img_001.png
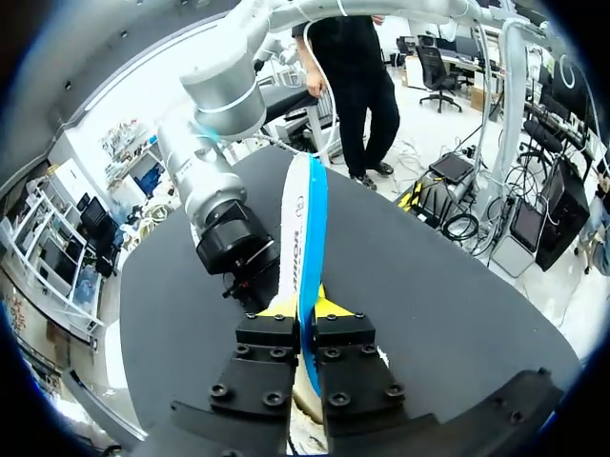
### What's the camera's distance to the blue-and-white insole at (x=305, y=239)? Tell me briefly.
Close to 9.9 cm.

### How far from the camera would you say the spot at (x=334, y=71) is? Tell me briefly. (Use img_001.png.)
Its depth is about 82.5 cm.

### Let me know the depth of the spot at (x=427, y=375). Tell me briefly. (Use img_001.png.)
That's 14.8 cm.

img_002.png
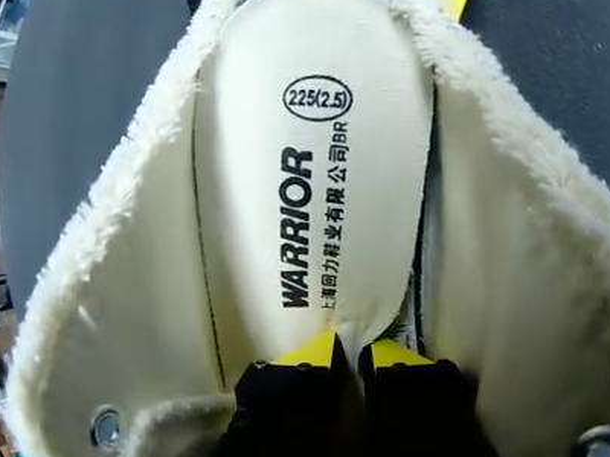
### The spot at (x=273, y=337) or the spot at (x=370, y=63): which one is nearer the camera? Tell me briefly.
The spot at (x=370, y=63) is nearer.

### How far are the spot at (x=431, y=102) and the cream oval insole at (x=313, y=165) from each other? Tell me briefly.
Just about 3.5 cm.

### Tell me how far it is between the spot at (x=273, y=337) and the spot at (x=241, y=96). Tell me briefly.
I'd say 7.4 cm.

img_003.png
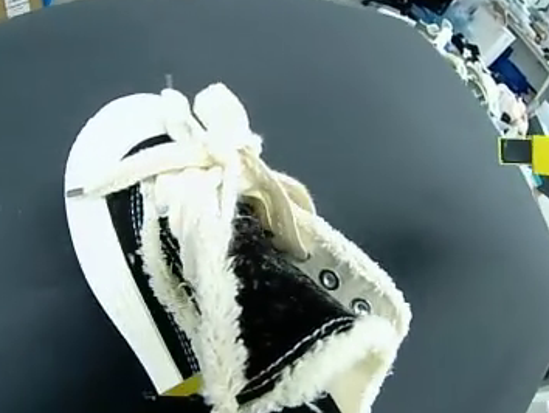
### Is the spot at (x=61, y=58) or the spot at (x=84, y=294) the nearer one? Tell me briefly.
The spot at (x=84, y=294), I think.

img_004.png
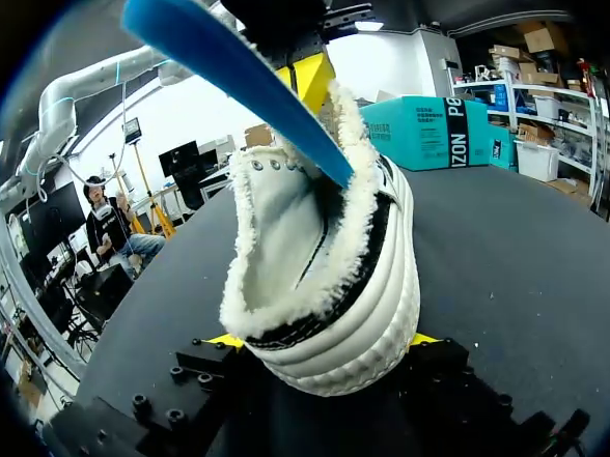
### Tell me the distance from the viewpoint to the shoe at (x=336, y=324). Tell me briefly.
5.7 cm, roughly.

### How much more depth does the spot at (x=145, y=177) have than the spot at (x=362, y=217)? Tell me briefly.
Approximately 225.9 cm.

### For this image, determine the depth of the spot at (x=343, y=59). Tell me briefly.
253.6 cm, roughly.

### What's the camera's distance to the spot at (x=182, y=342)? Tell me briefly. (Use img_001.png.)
Its depth is about 25.5 cm.

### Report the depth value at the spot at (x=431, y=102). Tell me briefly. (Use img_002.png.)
I'd estimate 7.3 cm.

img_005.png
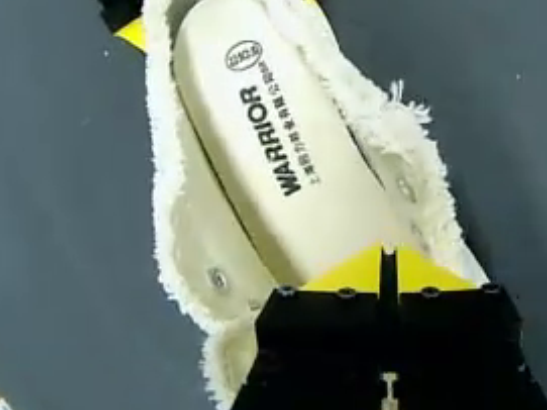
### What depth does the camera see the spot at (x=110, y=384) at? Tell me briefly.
It's about 30.4 cm away.

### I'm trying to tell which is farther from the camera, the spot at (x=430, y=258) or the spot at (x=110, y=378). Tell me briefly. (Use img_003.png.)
Looks like the spot at (x=430, y=258).

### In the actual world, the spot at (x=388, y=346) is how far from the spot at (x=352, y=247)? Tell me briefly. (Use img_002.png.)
About 3.3 cm.

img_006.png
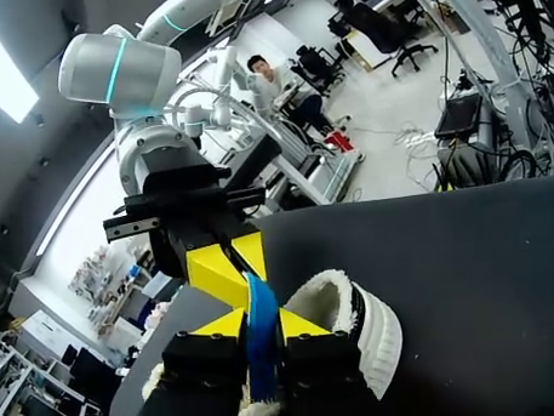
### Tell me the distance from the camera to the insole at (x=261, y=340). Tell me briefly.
Depth: 9.5 cm.

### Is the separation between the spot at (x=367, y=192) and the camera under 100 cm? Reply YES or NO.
NO

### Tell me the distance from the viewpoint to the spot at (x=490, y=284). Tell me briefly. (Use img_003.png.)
Looks like 31.3 cm.

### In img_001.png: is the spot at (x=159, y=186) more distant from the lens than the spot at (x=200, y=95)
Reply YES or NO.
YES

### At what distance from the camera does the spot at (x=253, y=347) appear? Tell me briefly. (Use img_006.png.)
It's about 9.3 cm away.

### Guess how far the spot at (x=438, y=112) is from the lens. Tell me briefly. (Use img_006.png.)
The camera is 154.8 cm from the spot at (x=438, y=112).

